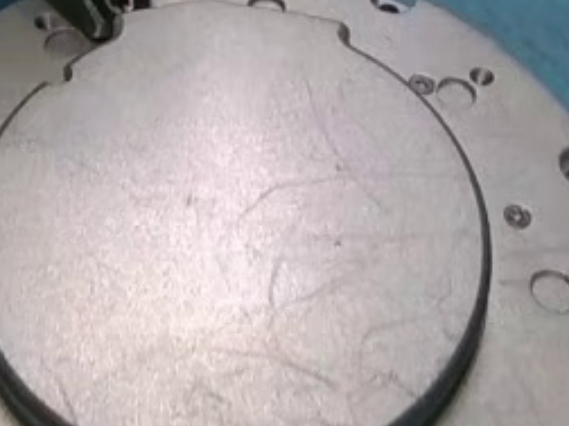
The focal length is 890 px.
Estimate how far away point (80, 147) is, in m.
0.098
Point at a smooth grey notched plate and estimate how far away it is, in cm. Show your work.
Location: (235, 240)
Edges: (21, 420), (431, 113)
Size in the image = √((431 - 21)² + (420 - 113)²) = 512 px
True size ≈ 5.4 cm
Depth = focal length × true size / size in the image = 890 × 5.4 / 512 = 9.4 cm
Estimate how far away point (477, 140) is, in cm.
10.3
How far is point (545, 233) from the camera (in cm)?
9.4
